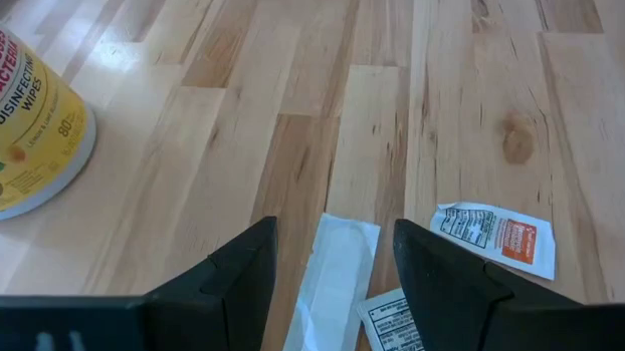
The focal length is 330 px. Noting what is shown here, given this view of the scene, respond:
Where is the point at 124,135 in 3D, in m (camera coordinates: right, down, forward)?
(-0.135, -0.028, 0.232)

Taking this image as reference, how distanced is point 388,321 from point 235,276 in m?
0.12

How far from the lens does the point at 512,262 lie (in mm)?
166

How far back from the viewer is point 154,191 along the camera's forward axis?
0.21m

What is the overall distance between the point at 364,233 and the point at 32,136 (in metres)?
0.20

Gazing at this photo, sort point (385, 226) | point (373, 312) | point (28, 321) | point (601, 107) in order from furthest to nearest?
1. point (601, 107)
2. point (385, 226)
3. point (373, 312)
4. point (28, 321)

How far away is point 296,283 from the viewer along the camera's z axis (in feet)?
0.57

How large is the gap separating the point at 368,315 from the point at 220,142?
0.467 ft

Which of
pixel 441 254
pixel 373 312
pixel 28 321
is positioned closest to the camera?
pixel 28 321

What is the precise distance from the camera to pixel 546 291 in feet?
0.21

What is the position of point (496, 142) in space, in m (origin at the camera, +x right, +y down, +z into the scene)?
(0.114, -0.020, 0.200)

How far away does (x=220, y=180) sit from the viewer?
0.21m

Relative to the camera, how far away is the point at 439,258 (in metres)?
0.08

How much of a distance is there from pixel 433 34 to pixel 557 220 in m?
0.16

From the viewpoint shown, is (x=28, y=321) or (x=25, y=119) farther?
(x=25, y=119)

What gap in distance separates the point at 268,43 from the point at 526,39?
19.3 centimetres

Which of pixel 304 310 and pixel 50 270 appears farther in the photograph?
pixel 50 270

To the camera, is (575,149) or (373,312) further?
(575,149)

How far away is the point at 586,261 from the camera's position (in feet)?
0.54

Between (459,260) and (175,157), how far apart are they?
194mm

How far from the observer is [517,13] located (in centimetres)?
25.0

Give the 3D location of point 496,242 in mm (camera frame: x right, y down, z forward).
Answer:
(98, 36, 172)

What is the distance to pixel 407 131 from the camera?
0.21 m
